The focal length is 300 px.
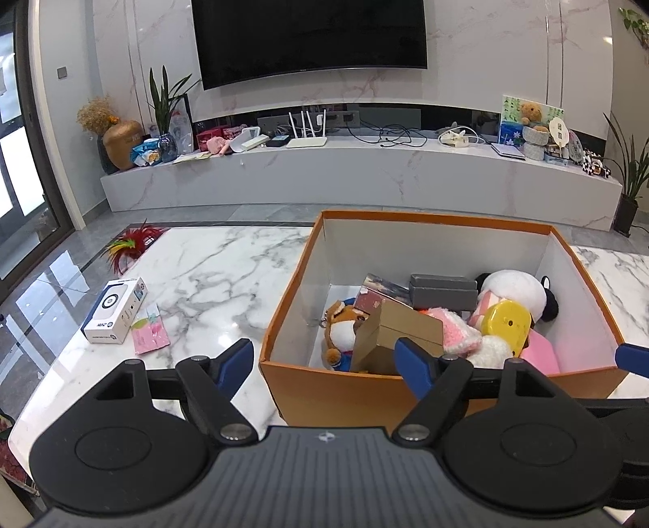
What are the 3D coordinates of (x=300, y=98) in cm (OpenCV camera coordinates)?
(-13.4, -93.0, 142.0)

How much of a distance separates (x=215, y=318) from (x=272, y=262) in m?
0.132

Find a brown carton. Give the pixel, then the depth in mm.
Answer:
[402,329], 212 mm

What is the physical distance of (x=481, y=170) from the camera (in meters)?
1.212

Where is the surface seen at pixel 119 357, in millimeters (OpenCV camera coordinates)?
(-279, 114, 327)

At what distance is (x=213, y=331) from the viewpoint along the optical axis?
361 millimetres

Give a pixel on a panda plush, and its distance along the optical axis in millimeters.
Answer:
(515, 291), 269 millimeters

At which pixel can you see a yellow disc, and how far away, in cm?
(507,321), 24.2 cm

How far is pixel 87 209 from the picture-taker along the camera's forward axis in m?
1.787

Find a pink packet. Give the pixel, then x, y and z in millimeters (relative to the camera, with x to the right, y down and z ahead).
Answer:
(150, 333), at (-240, 83, 359)

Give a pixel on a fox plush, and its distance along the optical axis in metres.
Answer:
(341,325), 0.278 metres

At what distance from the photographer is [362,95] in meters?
1.343

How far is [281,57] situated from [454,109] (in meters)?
0.934

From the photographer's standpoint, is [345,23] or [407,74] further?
[407,74]

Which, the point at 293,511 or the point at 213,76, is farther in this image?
the point at 213,76

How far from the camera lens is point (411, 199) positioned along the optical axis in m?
1.395

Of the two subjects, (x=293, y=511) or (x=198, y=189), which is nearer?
(x=293, y=511)

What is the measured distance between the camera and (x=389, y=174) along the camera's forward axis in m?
1.344

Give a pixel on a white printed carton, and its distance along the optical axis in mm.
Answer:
(114, 311), 354 mm

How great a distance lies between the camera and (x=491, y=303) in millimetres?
274

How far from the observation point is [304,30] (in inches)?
43.34

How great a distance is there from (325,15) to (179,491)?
62.61 inches

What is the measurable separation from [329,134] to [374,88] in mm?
348
